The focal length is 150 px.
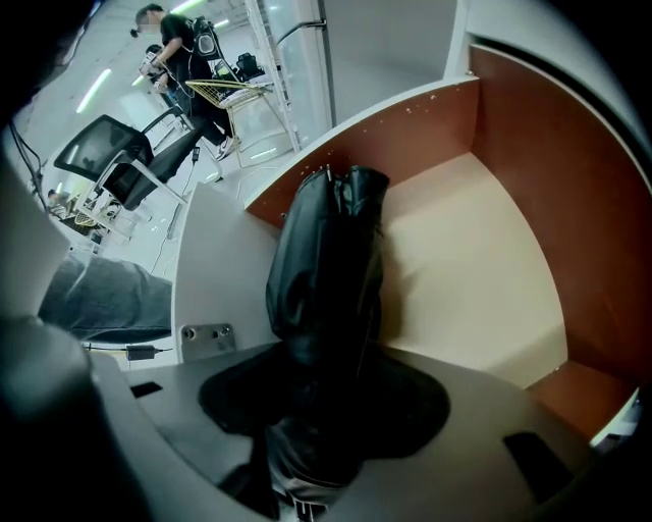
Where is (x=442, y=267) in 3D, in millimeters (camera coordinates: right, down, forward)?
(109, 1, 123)

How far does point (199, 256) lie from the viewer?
95 mm

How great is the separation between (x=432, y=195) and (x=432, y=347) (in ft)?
0.500

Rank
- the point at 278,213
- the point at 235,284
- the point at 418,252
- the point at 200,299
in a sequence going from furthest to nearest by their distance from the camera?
the point at 278,213
the point at 418,252
the point at 235,284
the point at 200,299

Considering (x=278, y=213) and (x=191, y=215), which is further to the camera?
(x=278, y=213)

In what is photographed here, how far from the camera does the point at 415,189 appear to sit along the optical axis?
14.7 cm

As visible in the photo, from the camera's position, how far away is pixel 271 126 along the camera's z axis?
3.718ft

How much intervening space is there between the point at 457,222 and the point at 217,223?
225 millimetres

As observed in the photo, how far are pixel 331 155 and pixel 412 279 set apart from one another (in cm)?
13.5

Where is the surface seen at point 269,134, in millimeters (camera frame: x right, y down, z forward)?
(-498, -1191, 1088)

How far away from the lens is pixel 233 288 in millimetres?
112

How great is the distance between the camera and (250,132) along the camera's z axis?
3.791 ft

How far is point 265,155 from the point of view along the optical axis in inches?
38.49

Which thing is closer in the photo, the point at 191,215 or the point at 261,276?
the point at 191,215

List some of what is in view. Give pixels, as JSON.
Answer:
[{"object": "umbrella", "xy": [326, 266]}, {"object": "drawer", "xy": [480, 266]}]

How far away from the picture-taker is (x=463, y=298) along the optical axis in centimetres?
11.0

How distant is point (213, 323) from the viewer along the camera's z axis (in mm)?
87

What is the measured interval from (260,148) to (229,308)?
142.9 centimetres
